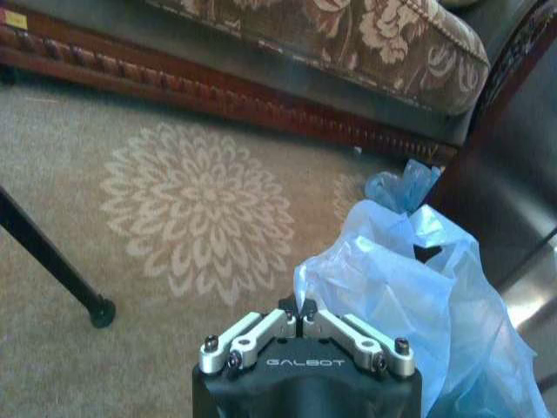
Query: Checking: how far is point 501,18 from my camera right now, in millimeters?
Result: Depth: 1001 mm.
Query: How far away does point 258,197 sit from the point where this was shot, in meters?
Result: 0.753 m.
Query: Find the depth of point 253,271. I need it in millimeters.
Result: About 611 mm from the camera.
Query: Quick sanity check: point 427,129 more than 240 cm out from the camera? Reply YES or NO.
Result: NO
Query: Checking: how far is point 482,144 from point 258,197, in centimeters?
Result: About 52.5 cm apart.
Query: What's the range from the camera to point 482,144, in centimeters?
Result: 61.0 cm or so.
